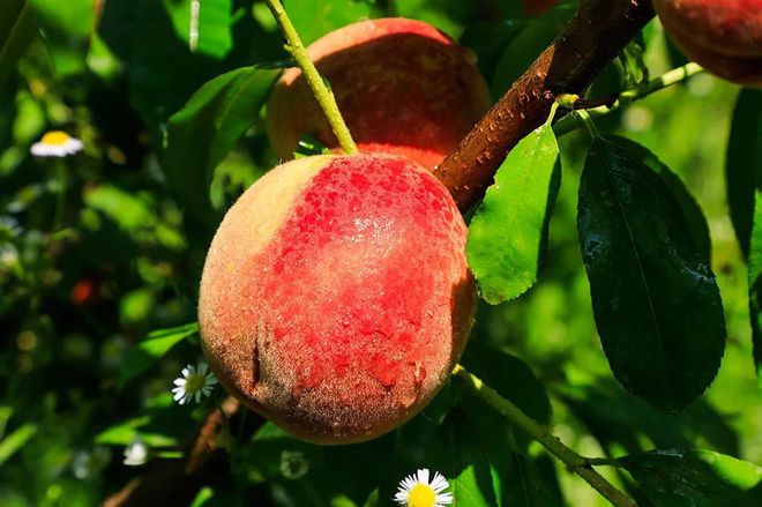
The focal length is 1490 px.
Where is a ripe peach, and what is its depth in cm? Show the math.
Position in the image: (337, 296)
Endpoints: (279, 423), (400, 157)
Apparent span = √((400 − 279)² + (423 − 157)²) = 292 px
Real span ≈ 7.4 cm
Depth = focal length × real span / apparent span = 1490 × 7.4 / 292 = 37.8 cm
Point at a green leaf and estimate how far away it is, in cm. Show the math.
Position in the image: (647, 282)
Endpoints: (605, 141), (684, 407)
Apparent span = √((684 − 605)² + (407 − 141)²) = 277 px
Real span ≈ 7.2 cm
Depth = focal length × real span / apparent span = 1490 × 7.2 / 277 = 38.7 cm
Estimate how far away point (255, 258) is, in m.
0.38
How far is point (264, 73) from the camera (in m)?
0.44
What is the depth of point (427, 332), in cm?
37.5
